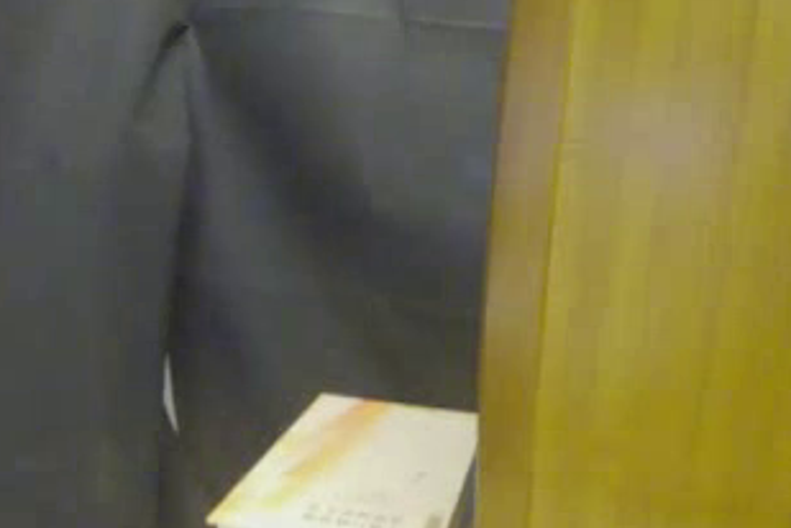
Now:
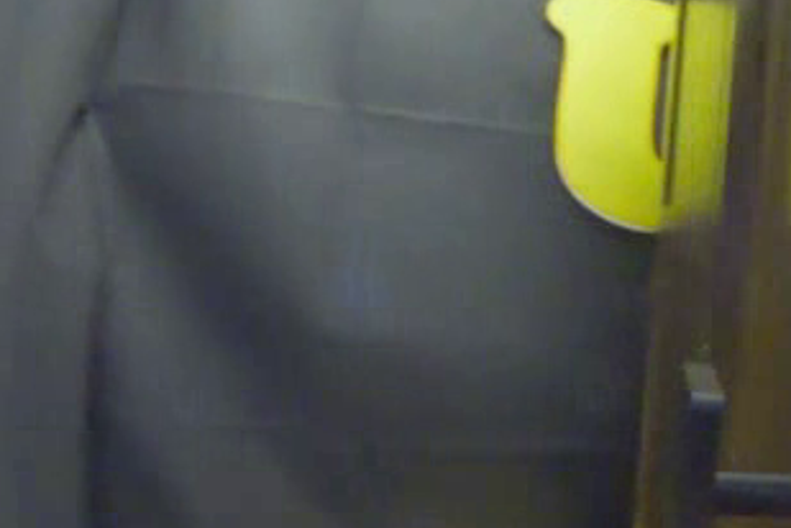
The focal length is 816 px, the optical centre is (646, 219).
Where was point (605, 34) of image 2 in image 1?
out of view
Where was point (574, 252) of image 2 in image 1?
hidden
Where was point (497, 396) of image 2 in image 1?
hidden
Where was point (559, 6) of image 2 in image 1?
out of view
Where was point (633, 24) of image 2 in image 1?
out of view
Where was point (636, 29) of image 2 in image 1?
out of view
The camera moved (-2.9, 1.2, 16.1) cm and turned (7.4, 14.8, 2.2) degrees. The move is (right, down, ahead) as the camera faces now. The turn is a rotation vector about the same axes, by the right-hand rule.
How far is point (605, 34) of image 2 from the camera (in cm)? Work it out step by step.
Same point in image 1: out of view, so can't triangulate
Estimated depth ≈ 35.6 cm
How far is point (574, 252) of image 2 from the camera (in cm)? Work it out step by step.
Same point in image 1: hidden, so can't triangulate
Estimated depth ≈ 35.1 cm
